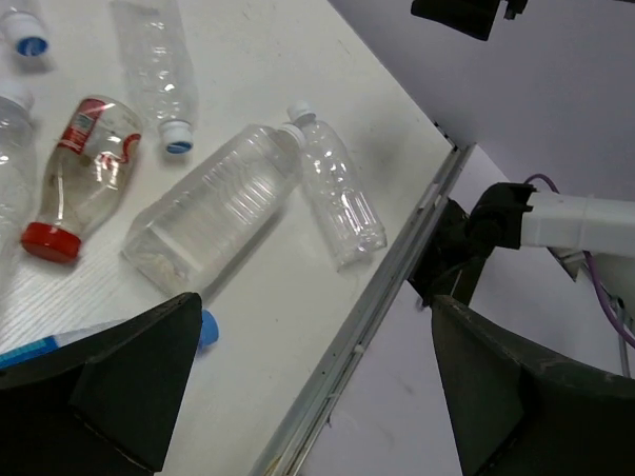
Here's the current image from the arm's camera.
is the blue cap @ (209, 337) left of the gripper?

Yes.

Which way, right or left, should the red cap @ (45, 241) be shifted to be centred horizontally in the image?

Right.

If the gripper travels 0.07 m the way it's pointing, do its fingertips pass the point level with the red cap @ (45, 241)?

No.

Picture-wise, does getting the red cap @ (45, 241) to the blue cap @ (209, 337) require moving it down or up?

Down.

